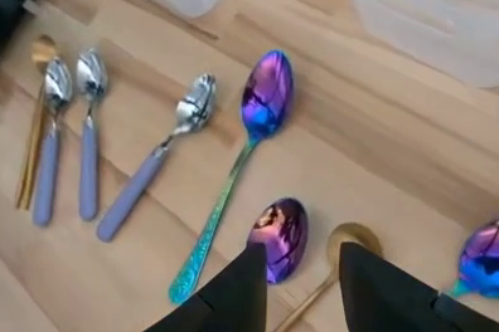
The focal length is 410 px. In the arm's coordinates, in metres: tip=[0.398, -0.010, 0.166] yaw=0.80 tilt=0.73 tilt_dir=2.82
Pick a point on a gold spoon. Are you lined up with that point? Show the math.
Gold spoon: at (40, 52)
Going straight down, the gripper lands at: (385, 285)
Error right in the picture ~ -0.313 m
Error up in the picture ~ 0.229 m
Picture right, in the arm's axes = (cos(yaw), sin(yaw)) = (cos(0.80), sin(0.80)) = (0.697, 0.717)
Picture up, in the arm's axes = (-sin(yaw), cos(yaw)) = (-0.717, 0.697)
Move = error right * picture right + error up * picture up = -0.313 * (0.697, 0.717) + 0.229 * (-0.717, 0.697) = (-0.382, -0.065) m
Goal = tip + move = (0.398, -0.010) + (-0.382, -0.065) = (0.016, -0.075) m
Length of the move = sqrt((-0.382)**2 + (-0.065)**2) = 0.387 m
Lined up (within 0.02 m)? 0.387 >= 0.02, so no
